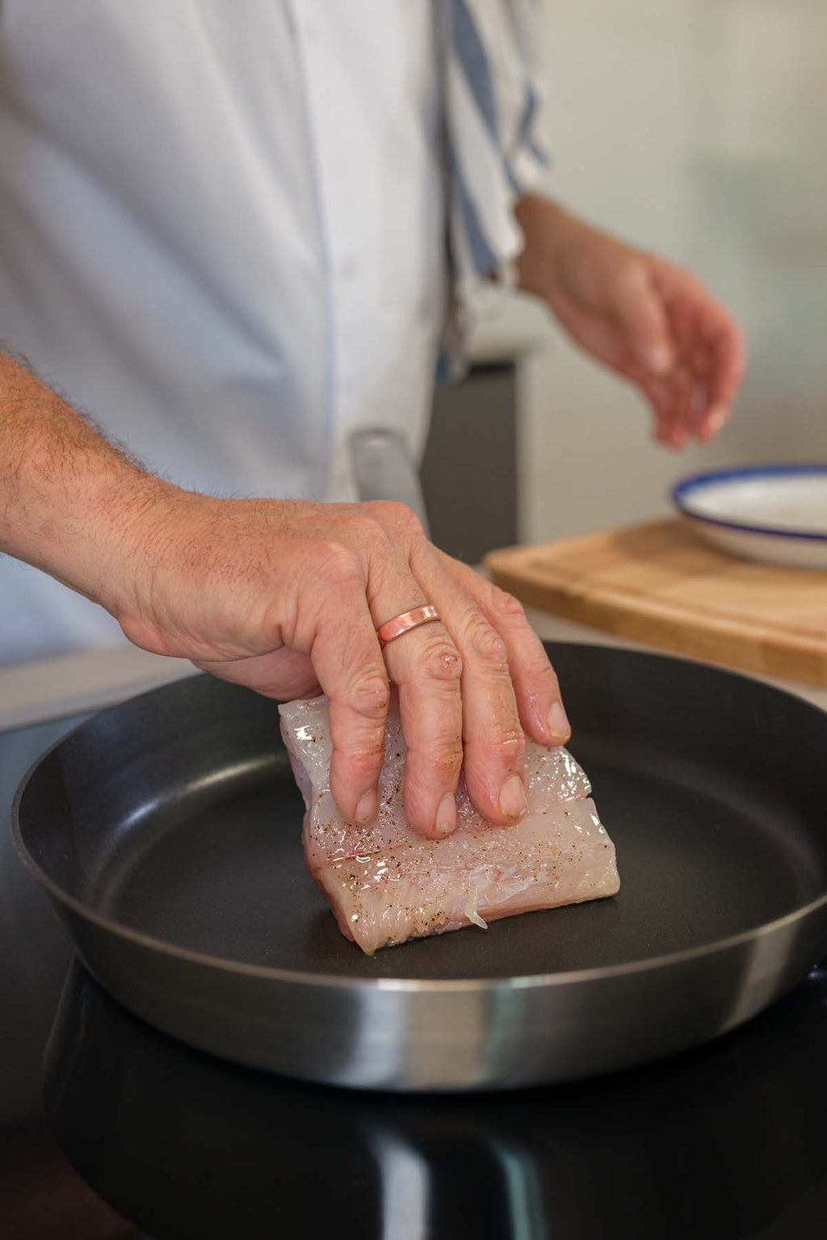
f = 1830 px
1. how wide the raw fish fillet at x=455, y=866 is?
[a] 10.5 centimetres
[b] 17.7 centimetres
a
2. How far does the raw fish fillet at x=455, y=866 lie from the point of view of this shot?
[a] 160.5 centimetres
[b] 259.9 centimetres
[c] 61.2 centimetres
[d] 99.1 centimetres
c
